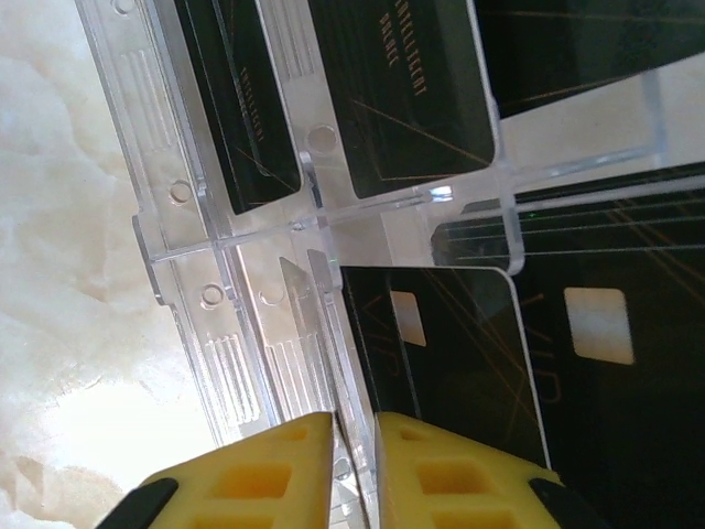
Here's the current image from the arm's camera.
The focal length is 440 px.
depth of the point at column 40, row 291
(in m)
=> About 0.148 m
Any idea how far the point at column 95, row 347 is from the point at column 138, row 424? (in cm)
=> About 3.2 cm
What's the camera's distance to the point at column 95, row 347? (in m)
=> About 0.152 m
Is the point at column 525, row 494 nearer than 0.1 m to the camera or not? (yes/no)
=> Yes
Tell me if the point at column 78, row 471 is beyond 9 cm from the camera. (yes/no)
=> Yes
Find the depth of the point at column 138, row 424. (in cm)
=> About 15.7 cm
